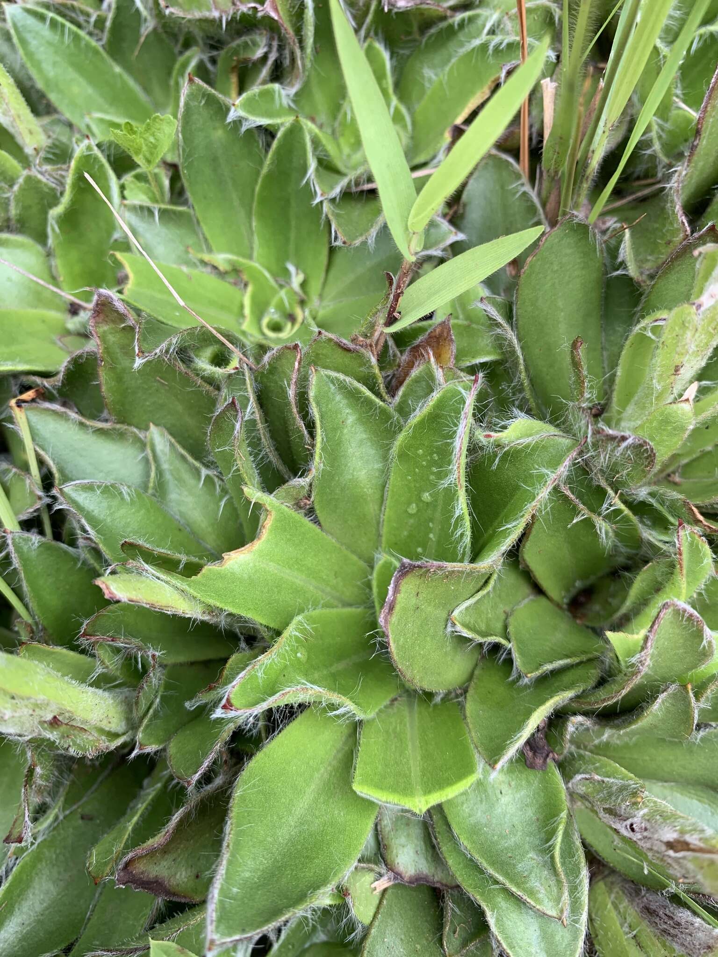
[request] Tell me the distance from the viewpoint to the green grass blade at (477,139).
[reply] Maybe 18.7 cm.
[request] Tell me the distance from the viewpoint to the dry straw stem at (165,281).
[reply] Maybe 21.7 cm.
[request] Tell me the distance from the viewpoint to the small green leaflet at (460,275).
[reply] Maybe 20.3 cm.
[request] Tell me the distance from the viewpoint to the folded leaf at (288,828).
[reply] Maybe 19.8 cm.
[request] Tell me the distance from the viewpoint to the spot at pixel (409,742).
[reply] Maybe 20.7 cm.
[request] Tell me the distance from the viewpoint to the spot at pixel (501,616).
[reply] Maybe 21.4 cm.
